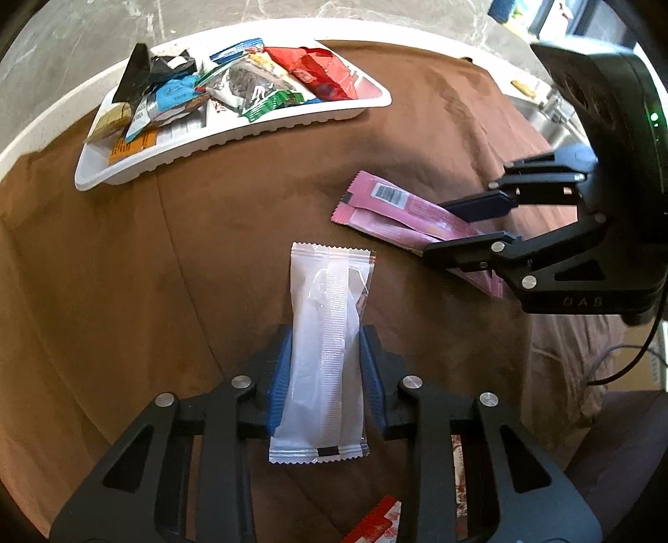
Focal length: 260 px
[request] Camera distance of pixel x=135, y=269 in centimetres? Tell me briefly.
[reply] About 12.2 centimetres from the camera.
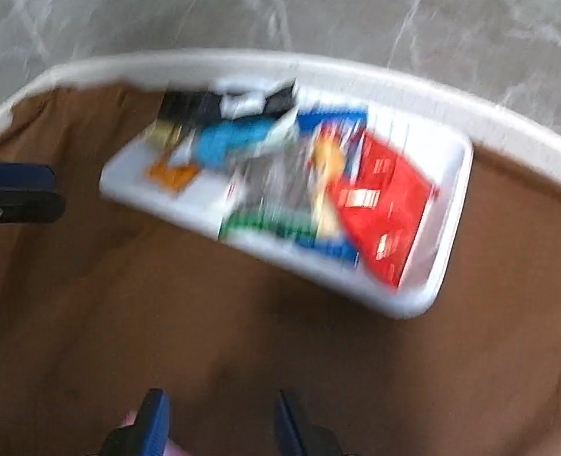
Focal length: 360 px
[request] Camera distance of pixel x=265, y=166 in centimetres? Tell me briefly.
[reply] About 23.3 centimetres from the camera.
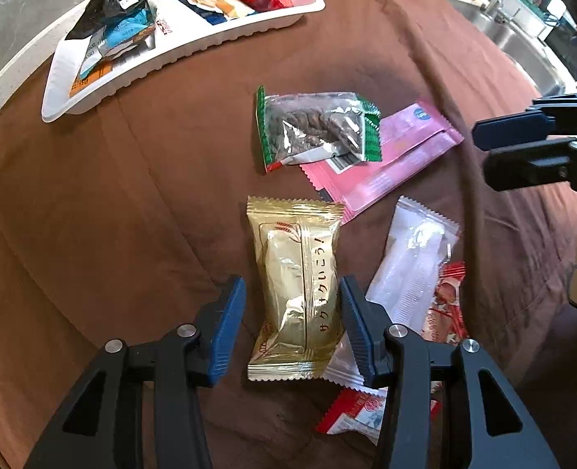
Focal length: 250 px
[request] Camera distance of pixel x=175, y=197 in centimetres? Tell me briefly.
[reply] About 14.2 centimetres from the camera.
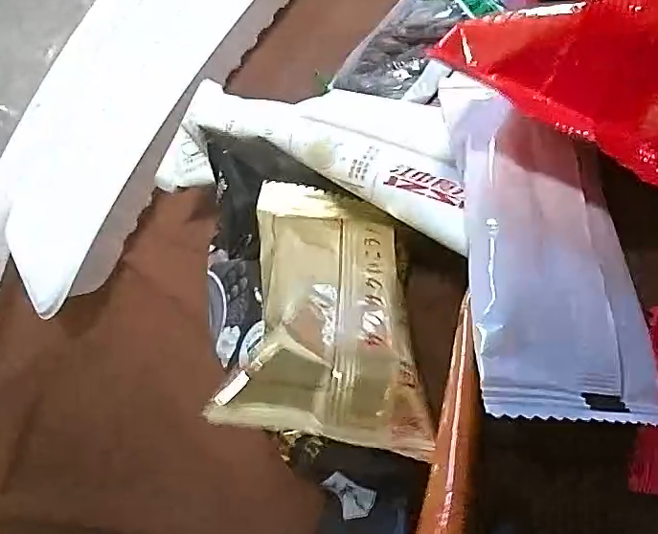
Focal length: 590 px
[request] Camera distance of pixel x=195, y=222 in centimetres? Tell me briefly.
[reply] About 26.1 centimetres from the camera.
